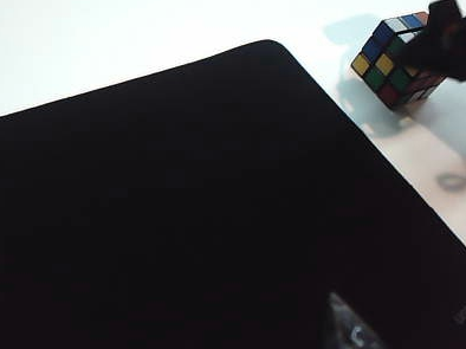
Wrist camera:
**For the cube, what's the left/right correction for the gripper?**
Right 200 mm

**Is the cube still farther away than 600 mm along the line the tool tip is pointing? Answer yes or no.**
No

